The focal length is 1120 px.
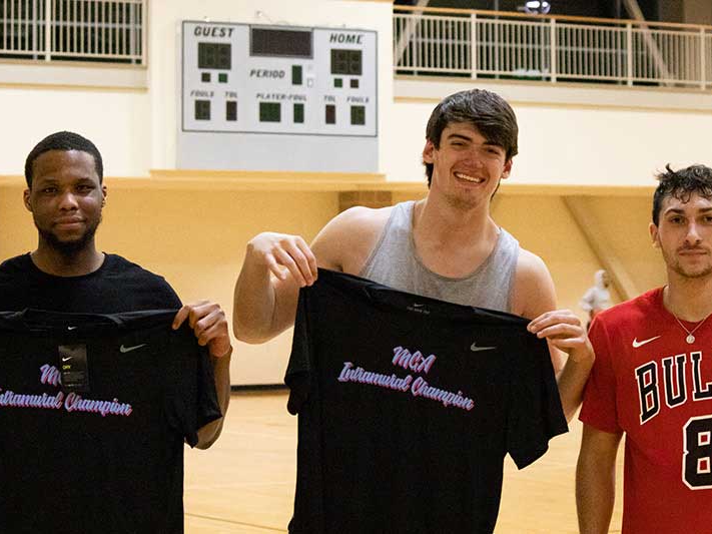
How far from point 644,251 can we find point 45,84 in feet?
37.6

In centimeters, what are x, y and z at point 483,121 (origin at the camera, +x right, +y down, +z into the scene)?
(44, -50, 383)

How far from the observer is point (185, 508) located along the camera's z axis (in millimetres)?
9259

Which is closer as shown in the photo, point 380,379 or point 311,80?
point 380,379

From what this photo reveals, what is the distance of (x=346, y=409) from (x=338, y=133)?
12540 mm

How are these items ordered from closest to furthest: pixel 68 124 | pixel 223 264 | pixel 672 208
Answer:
pixel 672 208 < pixel 68 124 < pixel 223 264

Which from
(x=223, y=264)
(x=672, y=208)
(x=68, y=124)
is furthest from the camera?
(x=223, y=264)

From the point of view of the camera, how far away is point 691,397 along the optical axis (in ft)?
12.6

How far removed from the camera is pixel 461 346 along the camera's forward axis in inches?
160

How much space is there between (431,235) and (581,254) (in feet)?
56.9

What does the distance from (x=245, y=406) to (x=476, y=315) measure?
544 inches

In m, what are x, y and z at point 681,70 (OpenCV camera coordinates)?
(5.67, -3.42, 19.39)

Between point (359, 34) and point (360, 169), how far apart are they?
76.8 inches

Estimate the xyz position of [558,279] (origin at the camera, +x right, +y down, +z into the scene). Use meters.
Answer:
(3.74, 0.22, 20.67)

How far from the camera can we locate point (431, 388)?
4.03 meters

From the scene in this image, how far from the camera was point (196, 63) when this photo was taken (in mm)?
15697

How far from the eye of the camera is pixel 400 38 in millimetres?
17707

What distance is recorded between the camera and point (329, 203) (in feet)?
63.6

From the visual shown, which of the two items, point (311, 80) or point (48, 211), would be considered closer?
point (48, 211)

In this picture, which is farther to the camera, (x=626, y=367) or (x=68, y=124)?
(x=68, y=124)

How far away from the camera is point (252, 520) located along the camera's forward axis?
867 centimetres

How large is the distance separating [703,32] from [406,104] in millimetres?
5689

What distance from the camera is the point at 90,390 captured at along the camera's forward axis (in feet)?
13.3
